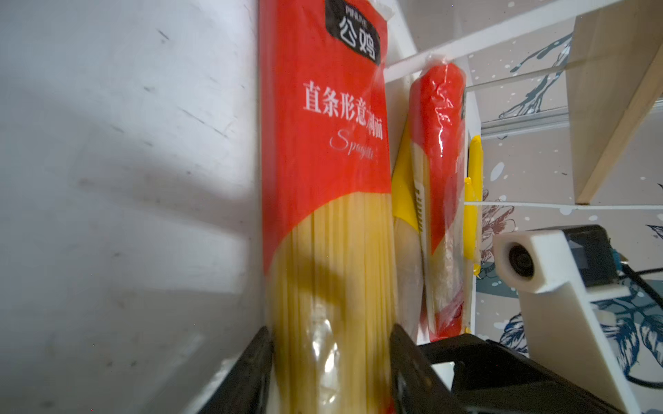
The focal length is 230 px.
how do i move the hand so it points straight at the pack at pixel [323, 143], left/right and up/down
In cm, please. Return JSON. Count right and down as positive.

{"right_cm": -0.2, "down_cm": -6.5}

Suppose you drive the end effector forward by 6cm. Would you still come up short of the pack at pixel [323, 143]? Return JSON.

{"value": false}

